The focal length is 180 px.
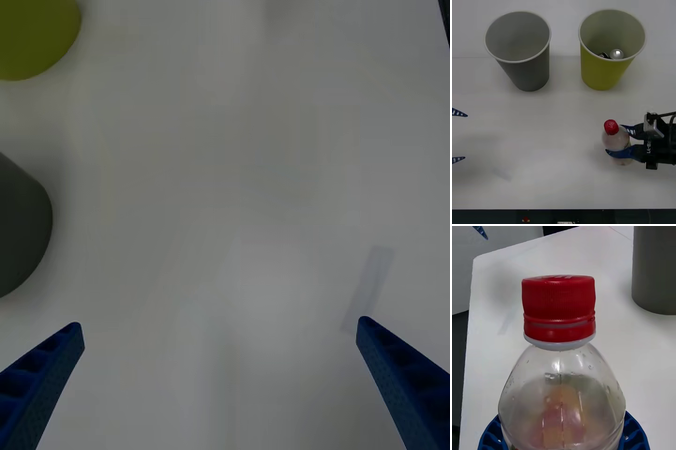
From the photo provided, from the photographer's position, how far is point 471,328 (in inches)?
18.71

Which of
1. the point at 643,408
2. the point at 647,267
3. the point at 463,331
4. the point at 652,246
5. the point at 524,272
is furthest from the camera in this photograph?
the point at 463,331

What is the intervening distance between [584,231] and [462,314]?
5.107 ft

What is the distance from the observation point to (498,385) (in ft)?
1.118

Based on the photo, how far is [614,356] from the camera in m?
0.354

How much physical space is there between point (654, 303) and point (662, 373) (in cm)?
16.4

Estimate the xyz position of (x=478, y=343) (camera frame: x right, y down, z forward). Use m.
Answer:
(-0.203, 0.013, 0.432)

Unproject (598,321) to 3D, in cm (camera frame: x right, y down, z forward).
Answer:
(7.9, -3.6, 42.7)

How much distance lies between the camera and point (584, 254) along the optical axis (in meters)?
0.671

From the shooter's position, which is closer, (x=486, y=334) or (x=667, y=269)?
(x=667, y=269)

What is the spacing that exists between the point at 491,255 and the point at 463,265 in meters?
0.951

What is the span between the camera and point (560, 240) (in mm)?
795

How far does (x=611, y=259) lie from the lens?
0.615m

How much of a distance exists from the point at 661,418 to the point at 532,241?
83.4 cm

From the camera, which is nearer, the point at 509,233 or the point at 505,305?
the point at 505,305

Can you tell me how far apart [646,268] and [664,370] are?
0.198 m

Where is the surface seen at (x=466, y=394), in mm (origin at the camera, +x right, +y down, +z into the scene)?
(-186, 108, 338)

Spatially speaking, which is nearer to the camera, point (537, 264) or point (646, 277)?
point (646, 277)

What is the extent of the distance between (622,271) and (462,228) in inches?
53.67

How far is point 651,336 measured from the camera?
1.242 feet

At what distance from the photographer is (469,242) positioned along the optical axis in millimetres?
1444

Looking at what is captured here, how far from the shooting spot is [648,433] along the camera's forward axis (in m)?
0.252

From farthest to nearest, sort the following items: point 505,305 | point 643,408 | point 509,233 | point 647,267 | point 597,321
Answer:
point 509,233
point 505,305
point 597,321
point 647,267
point 643,408
